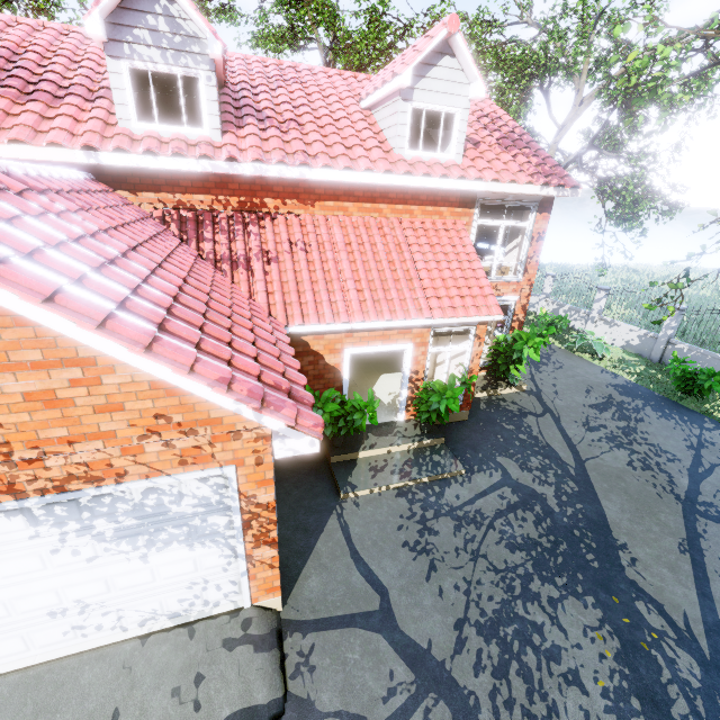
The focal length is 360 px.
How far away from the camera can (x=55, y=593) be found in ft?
14.0

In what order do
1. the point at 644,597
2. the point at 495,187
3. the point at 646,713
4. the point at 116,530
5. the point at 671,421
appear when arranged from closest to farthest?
the point at 116,530 < the point at 646,713 < the point at 644,597 < the point at 495,187 < the point at 671,421

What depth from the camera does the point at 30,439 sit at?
133 inches

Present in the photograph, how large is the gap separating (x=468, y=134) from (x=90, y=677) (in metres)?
14.1

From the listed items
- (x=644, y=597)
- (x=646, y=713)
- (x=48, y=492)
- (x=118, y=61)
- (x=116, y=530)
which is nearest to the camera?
(x=48, y=492)

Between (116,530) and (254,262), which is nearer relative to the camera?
(116,530)

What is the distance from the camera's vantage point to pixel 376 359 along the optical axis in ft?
44.2

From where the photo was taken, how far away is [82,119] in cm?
720

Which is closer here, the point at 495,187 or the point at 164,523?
the point at 164,523

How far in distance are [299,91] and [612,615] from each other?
1352 centimetres

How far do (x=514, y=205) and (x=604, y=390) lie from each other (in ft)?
24.0

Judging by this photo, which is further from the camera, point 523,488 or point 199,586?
point 523,488

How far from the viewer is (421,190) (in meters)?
9.58

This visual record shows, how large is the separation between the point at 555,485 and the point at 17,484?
30.5 ft

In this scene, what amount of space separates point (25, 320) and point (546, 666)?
7327 mm

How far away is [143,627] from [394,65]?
12.5 metres

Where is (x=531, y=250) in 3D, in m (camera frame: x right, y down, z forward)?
(5.44, -3.48, 11.42)

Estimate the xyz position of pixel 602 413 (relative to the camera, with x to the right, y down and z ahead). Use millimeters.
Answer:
(7645, 1685, 11352)

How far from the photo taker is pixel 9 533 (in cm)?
379

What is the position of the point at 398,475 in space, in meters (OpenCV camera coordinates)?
(0.87, 2.60, 8.11)

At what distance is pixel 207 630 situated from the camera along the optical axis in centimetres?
490

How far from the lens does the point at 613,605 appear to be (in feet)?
19.0

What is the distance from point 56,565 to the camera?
411 centimetres
